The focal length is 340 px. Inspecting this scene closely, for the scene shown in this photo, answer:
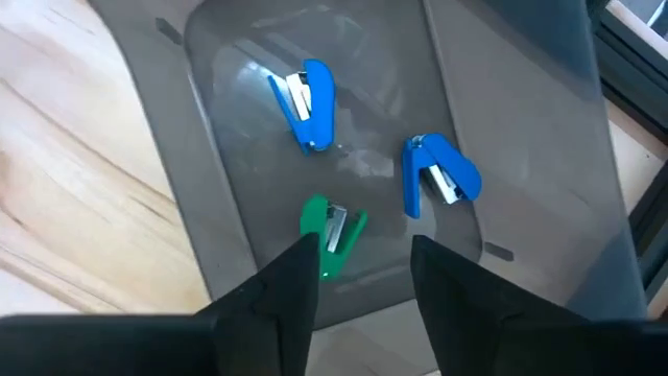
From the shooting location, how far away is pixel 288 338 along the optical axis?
0.066 m

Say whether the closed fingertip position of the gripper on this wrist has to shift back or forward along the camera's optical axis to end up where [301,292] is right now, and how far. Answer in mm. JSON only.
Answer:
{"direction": "back", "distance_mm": 34}

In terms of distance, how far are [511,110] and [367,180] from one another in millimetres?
86

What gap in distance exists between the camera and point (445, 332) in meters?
0.081

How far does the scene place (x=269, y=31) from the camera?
6.54 inches

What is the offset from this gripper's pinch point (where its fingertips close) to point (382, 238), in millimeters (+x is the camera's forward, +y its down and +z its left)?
(69, 7, -15)

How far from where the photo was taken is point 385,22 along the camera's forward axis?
0.170 metres

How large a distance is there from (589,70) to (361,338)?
190 mm

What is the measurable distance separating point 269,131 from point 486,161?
0.378ft

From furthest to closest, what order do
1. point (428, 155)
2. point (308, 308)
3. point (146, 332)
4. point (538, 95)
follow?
point (538, 95), point (428, 155), point (308, 308), point (146, 332)

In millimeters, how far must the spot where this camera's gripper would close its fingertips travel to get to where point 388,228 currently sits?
71

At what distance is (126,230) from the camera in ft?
0.552

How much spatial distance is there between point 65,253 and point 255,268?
0.093 meters

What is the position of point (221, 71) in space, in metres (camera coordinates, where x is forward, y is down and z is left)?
(0.166, -0.058, 0.055)

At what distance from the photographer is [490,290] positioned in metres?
0.069

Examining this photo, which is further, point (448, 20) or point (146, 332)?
point (448, 20)

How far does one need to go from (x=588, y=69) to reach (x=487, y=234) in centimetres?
10.4

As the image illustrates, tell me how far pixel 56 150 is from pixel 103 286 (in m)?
0.070

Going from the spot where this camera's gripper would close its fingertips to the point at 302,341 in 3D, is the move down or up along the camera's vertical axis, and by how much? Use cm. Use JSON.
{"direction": "down", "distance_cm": 1.7}

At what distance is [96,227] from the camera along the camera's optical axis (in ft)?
0.547

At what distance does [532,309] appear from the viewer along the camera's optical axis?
2.42 inches

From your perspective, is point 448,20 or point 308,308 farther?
point 448,20

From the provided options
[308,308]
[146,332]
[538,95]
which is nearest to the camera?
[146,332]

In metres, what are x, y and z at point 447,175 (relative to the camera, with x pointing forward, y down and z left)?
(0.163, -0.007, -0.054)

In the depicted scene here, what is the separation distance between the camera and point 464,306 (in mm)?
71

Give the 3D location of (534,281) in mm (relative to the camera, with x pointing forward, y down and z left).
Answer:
(190, 51, -113)
